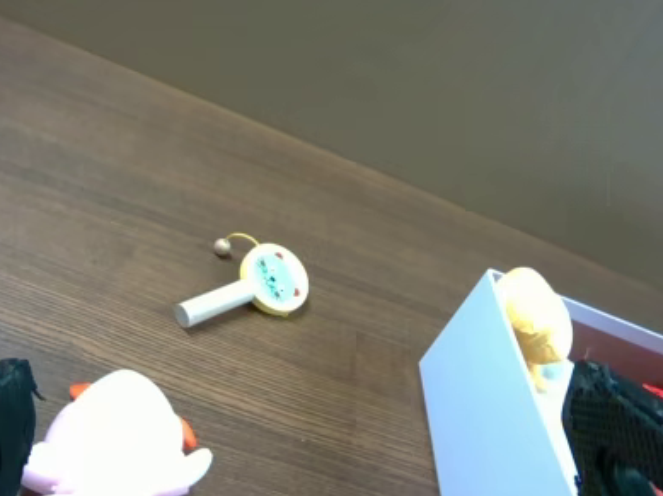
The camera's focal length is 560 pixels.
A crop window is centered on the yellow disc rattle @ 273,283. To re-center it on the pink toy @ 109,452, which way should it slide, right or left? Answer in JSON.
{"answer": "left"}
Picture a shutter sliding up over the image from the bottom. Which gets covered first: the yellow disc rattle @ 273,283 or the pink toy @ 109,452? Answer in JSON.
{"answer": "the pink toy"}
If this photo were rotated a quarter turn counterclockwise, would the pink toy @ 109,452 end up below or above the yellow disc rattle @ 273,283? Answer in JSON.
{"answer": "below"}
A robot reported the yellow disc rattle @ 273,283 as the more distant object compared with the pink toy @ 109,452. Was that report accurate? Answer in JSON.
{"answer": "yes"}
